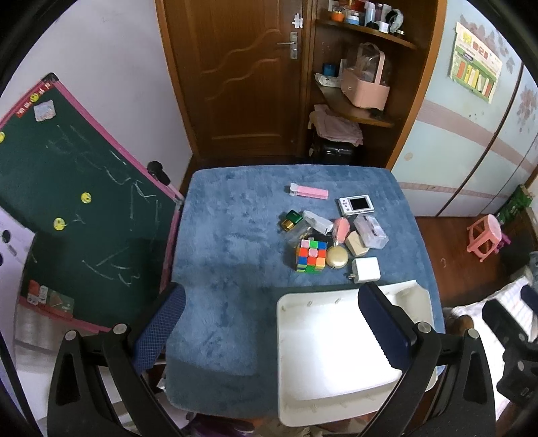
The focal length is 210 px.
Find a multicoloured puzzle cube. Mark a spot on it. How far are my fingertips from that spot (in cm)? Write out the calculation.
Where the fingertips would meet: at (269, 279), depth: about 13.1 cm
Multicoloured puzzle cube: at (311, 252), depth: about 40.3 cm
Forward = object depth - fingertip depth = 40.3 - 13.1 = 27.2 cm
Right of the fingertips: about 8.2 cm
Down from the fingertips: about 2.0 cm
Distance = sqrt(forward^2 + right^2 + down^2) = sqrt(27.2^2 + 8.2^2 + 2.0^2) = 28.5 cm
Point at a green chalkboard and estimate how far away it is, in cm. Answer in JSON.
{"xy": [105, 260], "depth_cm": 38.3}
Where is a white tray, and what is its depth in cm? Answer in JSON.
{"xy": [335, 372], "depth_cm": 31.6}
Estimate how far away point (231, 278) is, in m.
0.43
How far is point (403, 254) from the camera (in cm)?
44.5
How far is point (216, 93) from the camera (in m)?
1.14
